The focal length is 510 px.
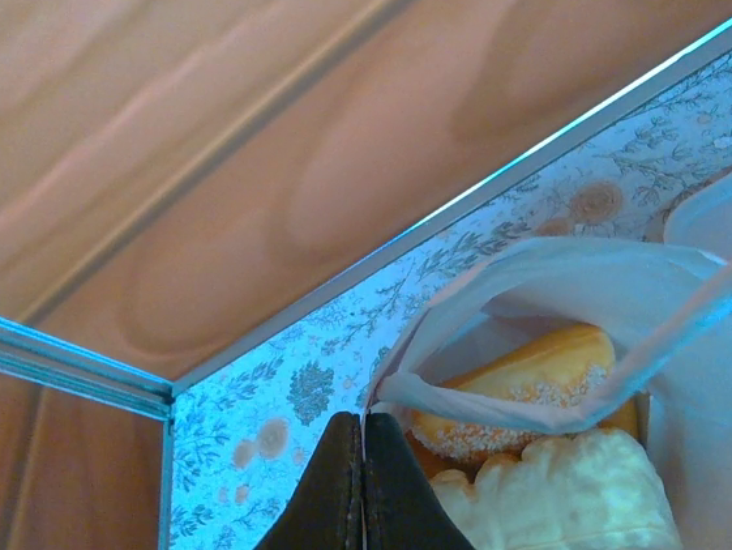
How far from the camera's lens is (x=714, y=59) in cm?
40.2

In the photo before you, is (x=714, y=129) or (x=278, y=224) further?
(x=278, y=224)

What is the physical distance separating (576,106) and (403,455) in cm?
46.6

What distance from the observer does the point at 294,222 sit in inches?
19.97

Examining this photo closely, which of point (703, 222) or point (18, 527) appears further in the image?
point (18, 527)

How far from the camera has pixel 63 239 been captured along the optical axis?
1.525 ft

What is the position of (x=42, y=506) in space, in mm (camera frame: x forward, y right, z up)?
(499, -322, -230)

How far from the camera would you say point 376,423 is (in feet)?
0.279

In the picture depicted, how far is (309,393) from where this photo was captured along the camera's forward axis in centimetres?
49.0

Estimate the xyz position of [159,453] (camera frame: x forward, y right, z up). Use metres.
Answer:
(0.639, -0.261, -0.226)

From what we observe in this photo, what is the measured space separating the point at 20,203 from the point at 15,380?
22.3cm

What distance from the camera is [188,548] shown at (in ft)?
1.616

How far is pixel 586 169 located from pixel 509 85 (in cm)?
9.7

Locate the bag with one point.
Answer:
(560, 276)

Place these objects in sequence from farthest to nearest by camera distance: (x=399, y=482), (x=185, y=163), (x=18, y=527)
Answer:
(x=18, y=527), (x=185, y=163), (x=399, y=482)

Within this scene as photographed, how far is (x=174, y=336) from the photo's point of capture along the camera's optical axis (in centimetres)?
60.2

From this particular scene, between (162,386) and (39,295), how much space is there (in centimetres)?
20.4

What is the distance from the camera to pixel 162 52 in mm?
363
